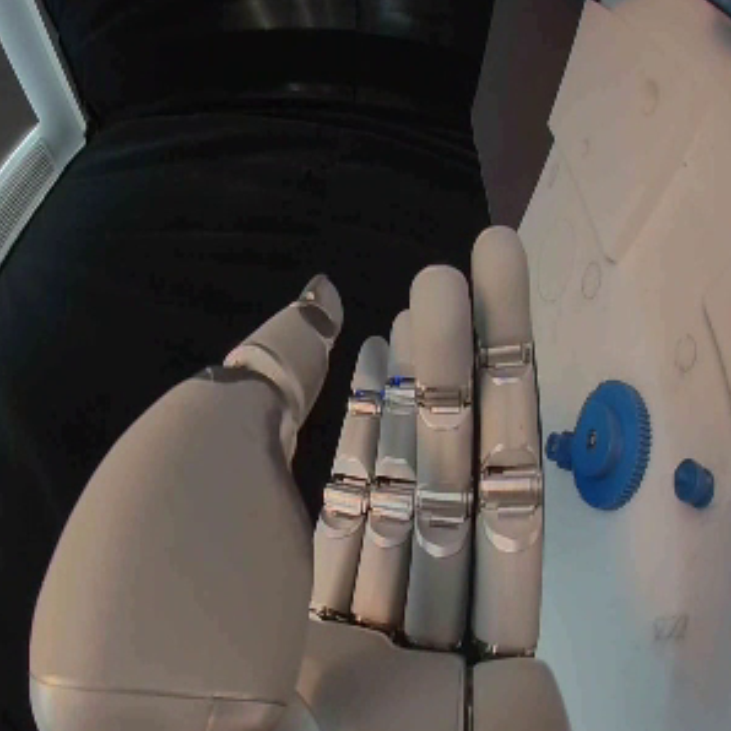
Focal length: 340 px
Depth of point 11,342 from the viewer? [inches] About 24.0 inches.
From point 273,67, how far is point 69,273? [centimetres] About 103.6 centimetres.
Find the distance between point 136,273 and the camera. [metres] About 0.738 metres.
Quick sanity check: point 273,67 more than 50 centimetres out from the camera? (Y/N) Y.
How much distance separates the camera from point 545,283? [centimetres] About 31.1 centimetres.
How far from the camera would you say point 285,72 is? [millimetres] About 1201 millimetres.
